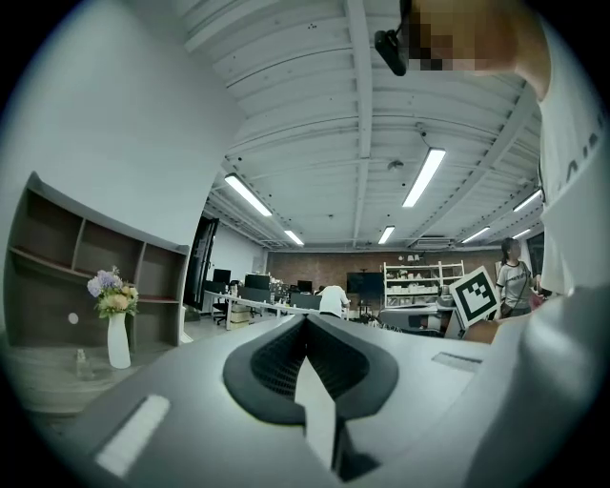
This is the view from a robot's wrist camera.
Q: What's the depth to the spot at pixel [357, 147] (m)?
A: about 1.637 m
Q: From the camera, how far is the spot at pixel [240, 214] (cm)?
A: about 344.1 cm
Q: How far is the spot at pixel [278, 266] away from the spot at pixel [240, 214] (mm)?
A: about 2615 mm
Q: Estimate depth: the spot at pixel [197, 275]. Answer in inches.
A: about 117.1 in
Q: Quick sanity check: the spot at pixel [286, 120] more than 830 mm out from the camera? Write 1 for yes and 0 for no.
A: 1
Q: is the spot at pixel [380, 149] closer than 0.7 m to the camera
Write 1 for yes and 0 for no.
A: 0
